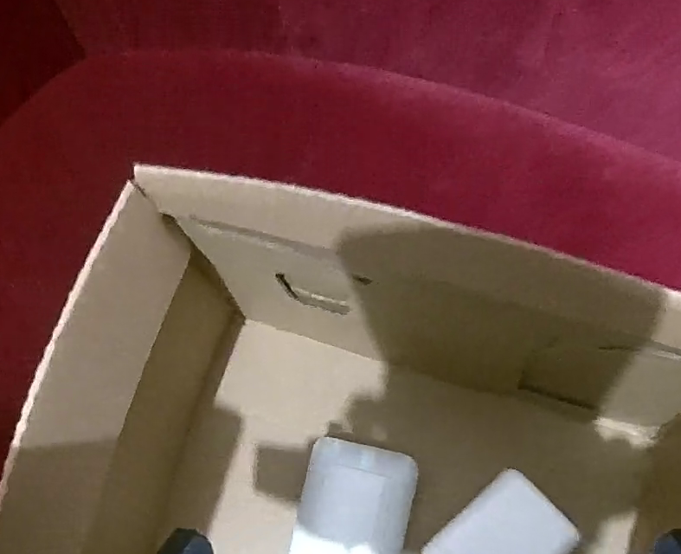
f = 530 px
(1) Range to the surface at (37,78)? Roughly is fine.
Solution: 44 centimetres
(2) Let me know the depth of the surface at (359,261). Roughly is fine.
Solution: 16 centimetres
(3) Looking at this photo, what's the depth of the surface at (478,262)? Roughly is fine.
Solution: 14 centimetres
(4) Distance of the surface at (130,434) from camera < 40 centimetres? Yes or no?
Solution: yes
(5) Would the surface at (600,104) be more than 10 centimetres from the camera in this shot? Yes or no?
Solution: yes
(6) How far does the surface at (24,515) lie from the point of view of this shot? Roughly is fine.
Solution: 13 centimetres
